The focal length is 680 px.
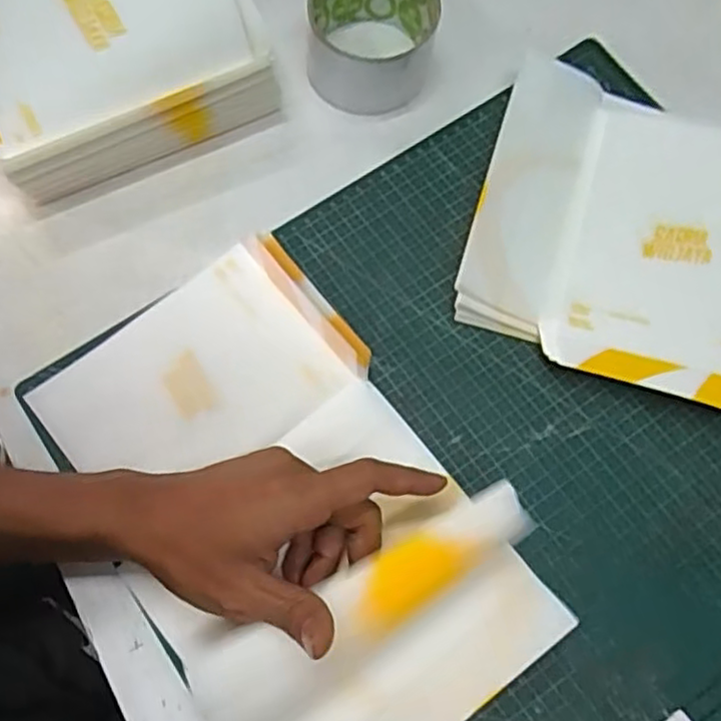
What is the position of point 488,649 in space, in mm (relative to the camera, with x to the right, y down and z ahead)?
(65, 149, 341)

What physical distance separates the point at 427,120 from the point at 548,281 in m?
0.14

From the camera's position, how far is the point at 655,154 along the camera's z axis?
1.541ft

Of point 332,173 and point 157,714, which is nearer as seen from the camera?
point 157,714

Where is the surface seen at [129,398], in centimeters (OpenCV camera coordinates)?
(-13.7, 2.3, 38.7)

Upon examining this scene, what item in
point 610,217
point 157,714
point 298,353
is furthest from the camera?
point 610,217

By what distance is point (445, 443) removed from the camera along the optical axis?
15.52 inches

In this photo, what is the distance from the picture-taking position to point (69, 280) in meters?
0.41

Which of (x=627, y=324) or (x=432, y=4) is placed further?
(x=432, y=4)

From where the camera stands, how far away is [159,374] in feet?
1.29

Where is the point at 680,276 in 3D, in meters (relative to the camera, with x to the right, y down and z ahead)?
(0.186, -0.047, 0.431)

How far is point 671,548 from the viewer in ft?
1.25

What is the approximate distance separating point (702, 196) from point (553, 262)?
0.11 m

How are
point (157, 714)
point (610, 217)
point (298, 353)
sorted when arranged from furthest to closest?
point (610, 217) > point (298, 353) > point (157, 714)

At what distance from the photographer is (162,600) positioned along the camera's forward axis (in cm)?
34.5

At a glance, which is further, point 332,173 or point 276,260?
point 332,173

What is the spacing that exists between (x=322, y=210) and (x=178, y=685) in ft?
0.97

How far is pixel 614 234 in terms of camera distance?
0.44 meters

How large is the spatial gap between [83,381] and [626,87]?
40.3 cm

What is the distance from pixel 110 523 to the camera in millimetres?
304

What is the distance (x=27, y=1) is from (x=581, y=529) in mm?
444

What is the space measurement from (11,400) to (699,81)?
1.599 feet

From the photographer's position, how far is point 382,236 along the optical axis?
1.450ft
